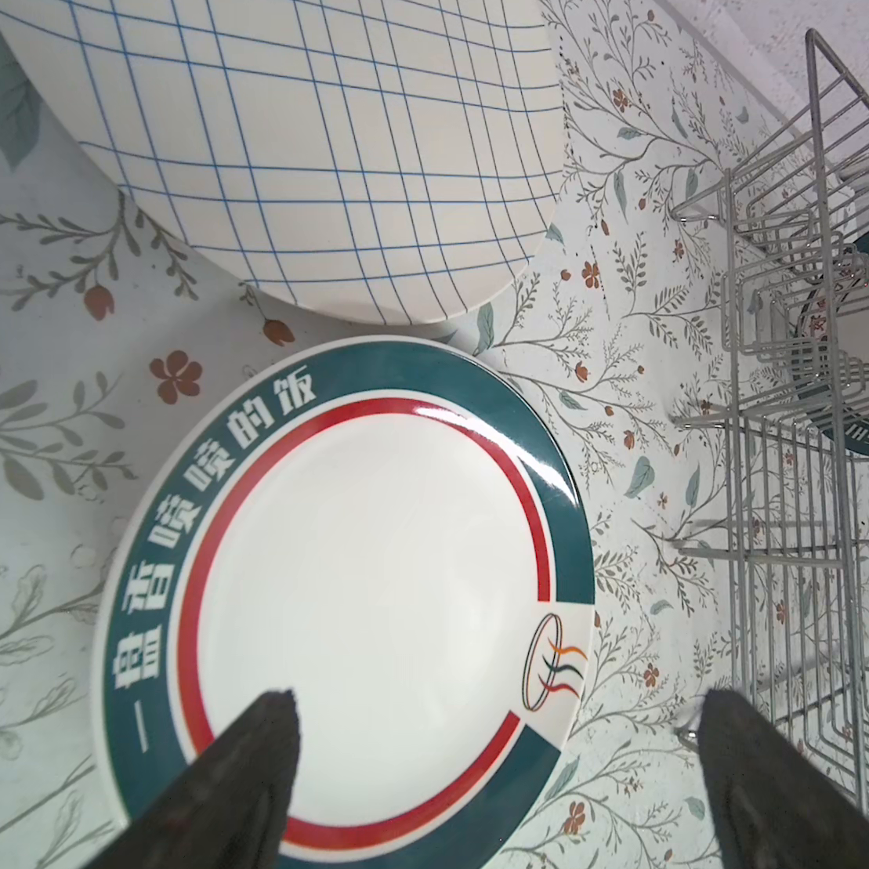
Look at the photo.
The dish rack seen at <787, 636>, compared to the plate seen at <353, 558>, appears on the right side in the image.
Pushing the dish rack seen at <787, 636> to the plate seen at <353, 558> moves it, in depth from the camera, closer
